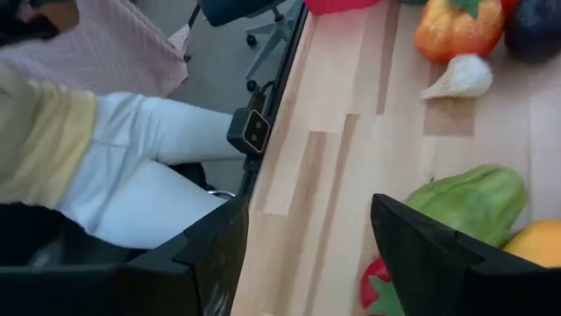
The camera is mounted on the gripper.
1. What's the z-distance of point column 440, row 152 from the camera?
About 11.3 in from the camera.
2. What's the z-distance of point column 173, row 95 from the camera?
About 79.7 in from the camera.
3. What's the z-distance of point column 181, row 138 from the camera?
About 30.1 in from the camera.
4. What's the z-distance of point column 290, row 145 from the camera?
About 14.5 in from the camera.
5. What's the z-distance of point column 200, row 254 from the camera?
About 2.4 in from the camera.
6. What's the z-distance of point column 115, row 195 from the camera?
About 27.0 in from the camera.
